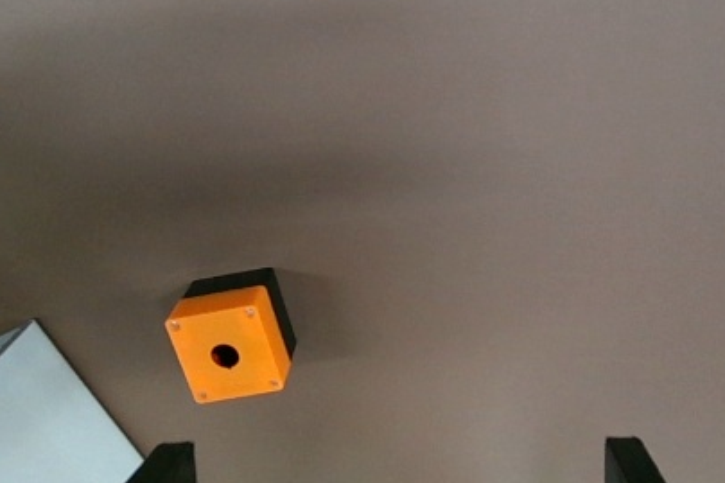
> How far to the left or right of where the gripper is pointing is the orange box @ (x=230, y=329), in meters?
0.151 meters to the left.
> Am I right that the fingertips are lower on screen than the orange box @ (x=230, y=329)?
Yes.
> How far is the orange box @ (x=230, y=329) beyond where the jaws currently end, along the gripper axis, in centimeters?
About 35.8 centimeters.
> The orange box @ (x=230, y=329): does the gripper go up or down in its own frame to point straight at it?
Down.
